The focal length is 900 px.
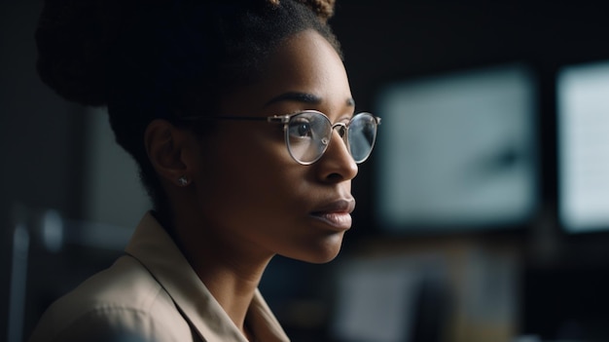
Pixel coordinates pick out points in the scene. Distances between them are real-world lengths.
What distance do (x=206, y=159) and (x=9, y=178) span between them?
3.06m

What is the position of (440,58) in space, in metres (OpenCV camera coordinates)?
(0.58, -0.48, 3.83)

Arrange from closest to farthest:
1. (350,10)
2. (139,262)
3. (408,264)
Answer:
(139,262) < (408,264) < (350,10)

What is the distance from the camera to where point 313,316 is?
3.06 meters

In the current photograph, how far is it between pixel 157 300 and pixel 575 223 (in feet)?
8.64

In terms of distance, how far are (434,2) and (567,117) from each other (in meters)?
0.89

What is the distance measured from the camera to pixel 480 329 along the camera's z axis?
8.72 feet

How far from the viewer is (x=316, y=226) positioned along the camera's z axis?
971mm

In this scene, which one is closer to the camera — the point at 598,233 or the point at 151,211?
the point at 151,211

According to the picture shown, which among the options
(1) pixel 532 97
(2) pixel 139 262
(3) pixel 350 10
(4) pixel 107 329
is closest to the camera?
(4) pixel 107 329

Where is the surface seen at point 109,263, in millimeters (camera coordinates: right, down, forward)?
(-760, 360, 3488)

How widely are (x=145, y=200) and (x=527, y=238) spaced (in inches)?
76.8

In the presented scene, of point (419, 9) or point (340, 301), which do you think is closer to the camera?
point (340, 301)

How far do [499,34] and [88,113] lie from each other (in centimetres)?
190

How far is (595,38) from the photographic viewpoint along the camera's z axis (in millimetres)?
3459

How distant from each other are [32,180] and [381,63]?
63.9 inches

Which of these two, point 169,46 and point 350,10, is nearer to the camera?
point 169,46

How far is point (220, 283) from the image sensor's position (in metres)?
1.03

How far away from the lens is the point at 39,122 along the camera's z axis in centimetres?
396

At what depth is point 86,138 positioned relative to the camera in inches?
163

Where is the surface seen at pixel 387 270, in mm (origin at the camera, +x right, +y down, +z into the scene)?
(267, 319, 2877)

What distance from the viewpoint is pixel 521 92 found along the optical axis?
3.52 m

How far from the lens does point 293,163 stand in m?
0.97
